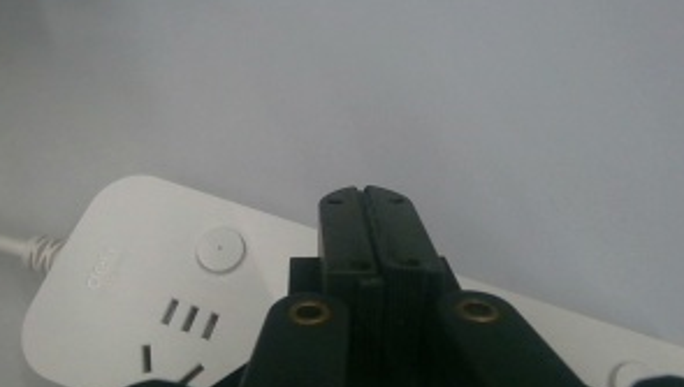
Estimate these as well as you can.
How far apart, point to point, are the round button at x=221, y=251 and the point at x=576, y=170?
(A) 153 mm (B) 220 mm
A
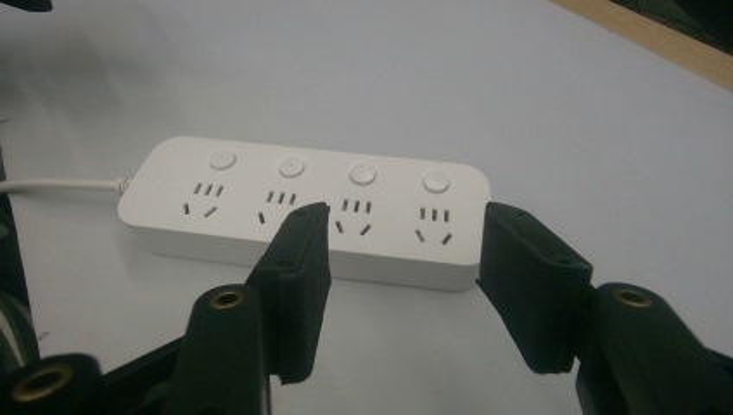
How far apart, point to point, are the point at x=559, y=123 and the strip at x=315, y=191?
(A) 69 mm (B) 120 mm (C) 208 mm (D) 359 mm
C
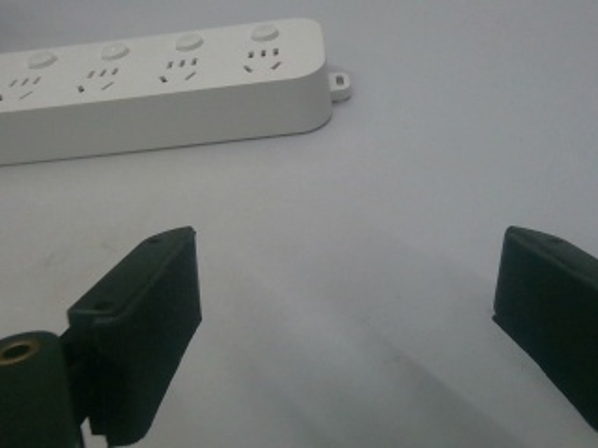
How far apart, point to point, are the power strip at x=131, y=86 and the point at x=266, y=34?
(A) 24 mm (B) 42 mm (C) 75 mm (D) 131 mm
C
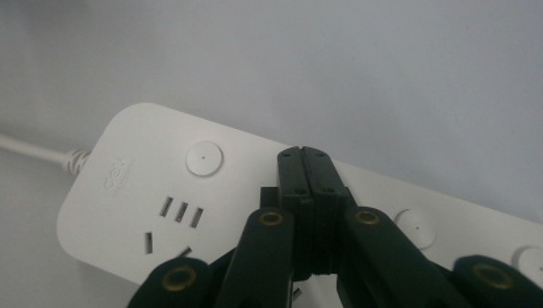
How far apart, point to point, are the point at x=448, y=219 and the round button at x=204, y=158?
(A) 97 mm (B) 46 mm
A
